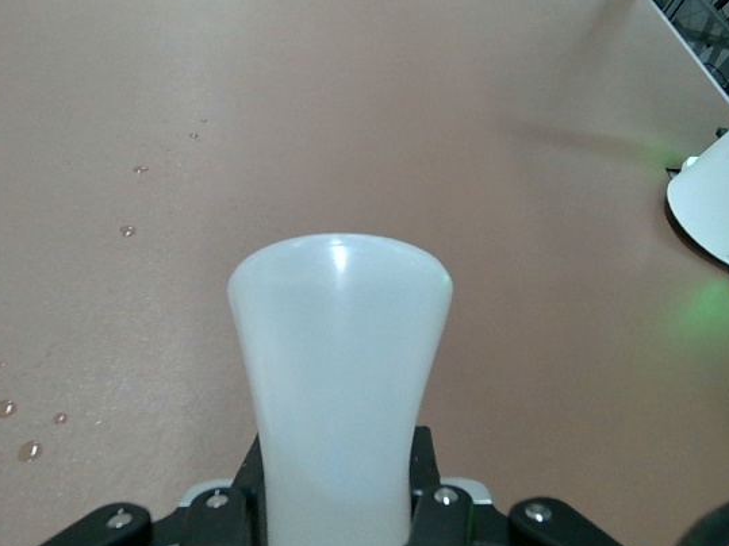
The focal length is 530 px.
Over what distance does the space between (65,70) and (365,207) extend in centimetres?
30.3

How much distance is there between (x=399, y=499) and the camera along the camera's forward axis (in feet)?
0.420

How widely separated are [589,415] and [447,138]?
0.307 metres

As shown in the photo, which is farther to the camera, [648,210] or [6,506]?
[648,210]

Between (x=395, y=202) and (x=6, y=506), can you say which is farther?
(x=395, y=202)

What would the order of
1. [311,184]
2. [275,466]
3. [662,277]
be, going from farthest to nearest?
[662,277]
[311,184]
[275,466]

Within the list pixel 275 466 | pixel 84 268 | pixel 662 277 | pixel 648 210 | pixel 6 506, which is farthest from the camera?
pixel 648 210

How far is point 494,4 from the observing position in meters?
0.761

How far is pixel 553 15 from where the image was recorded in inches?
30.97

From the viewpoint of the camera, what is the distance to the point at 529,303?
44.4 centimetres

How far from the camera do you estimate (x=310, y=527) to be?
0.126m

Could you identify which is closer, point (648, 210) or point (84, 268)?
point (84, 268)

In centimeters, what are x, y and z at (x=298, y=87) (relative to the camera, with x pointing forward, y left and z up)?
(54.3, 6.9, 19.4)

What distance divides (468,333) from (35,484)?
11.66 inches

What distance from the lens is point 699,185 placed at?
0.522m

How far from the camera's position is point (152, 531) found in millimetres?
115

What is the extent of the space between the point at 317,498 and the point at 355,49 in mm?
575

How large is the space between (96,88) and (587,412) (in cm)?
50.3

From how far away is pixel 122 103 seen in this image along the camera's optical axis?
47.2 cm

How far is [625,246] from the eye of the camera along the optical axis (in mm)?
515

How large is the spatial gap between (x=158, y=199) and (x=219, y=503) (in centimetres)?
34.8

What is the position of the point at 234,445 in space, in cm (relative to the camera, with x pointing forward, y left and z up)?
(32.6, 8.0, -10.6)

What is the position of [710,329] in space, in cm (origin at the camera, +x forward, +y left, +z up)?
(47.5, -32.2, -5.2)
